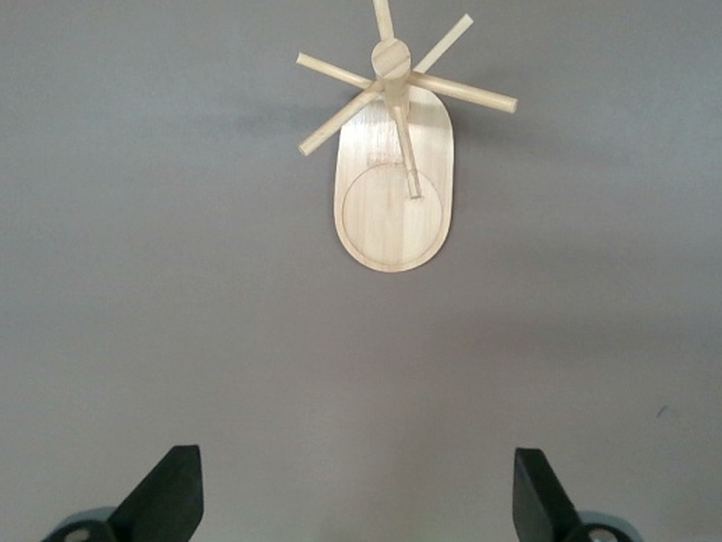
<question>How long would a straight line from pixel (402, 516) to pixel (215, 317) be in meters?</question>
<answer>Approximately 0.361 meters</answer>
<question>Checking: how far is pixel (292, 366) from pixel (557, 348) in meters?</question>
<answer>Approximately 0.334 meters</answer>
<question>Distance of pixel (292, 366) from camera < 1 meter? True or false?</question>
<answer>True</answer>
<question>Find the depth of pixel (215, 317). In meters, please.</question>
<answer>Approximately 0.689 meters</answer>
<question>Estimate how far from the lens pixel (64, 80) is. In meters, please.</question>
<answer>Approximately 0.651 meters</answer>
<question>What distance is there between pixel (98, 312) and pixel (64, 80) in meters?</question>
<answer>Approximately 0.280 meters</answer>
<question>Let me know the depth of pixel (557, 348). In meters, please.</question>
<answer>Approximately 0.659 meters</answer>
